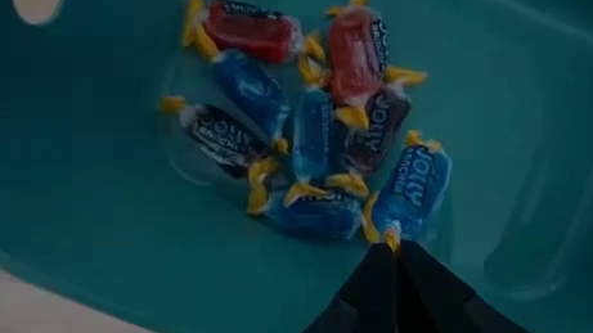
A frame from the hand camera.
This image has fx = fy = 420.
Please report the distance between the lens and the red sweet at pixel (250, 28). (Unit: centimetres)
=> 14.4 centimetres
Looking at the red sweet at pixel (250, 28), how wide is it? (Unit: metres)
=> 0.017 metres
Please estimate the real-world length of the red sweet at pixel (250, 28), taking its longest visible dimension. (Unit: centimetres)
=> 3.2 centimetres
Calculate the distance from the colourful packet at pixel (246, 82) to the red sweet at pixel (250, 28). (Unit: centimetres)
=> 1.9 centimetres
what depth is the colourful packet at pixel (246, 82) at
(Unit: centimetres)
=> 14.2 centimetres
